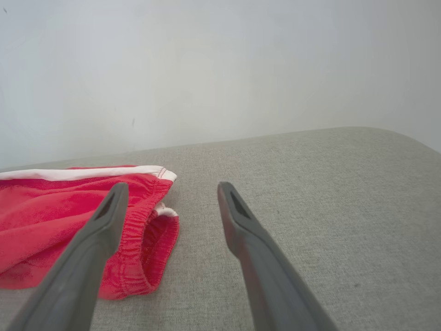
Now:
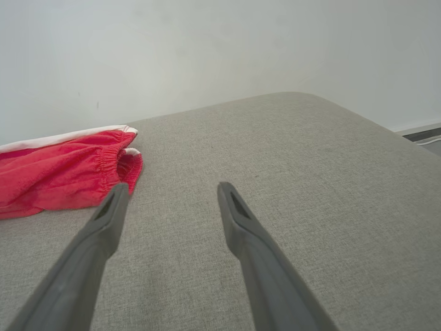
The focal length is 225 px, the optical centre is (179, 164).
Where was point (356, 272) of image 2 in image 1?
out of view
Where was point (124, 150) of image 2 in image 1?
[156, 211]
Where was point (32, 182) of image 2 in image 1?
[22, 259]
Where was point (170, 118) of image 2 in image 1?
[216, 150]
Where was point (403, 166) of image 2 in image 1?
out of view
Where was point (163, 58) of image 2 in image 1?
[211, 73]
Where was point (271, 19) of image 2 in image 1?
[351, 34]
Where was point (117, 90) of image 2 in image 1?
[154, 106]
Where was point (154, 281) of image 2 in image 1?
out of view
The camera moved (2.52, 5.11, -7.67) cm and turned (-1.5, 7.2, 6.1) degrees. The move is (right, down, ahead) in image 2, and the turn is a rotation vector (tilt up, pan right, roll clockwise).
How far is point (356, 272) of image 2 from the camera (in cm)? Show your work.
Same point in image 1: out of view, so can't triangulate
Estimated depth ~ 15.0 cm
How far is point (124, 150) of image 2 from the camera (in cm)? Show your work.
Same point in image 1: (156, 211)
Lens distortion: small
Without the rotation = (156, 211) rotated by (1.5, -7.2, -6.1) degrees = (132, 209)
Disparity in y = 209 - 150 = 59 px
Pixels from centre = 209 - 164 = 45 px
Depth = (focal length * move down - pixels from centre * move ahead) / disparity = (225 * 5.11 - 45 * (-7.67)) / 59 = (1149.75 - (-345.15)) / 59 = 1494.9 / 59 = 25.3 cm
